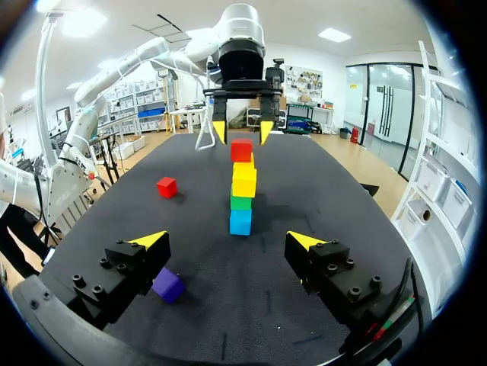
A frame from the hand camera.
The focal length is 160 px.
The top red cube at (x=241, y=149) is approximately 3.1 centimetres in width.
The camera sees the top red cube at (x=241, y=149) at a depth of 23.3 centimetres.
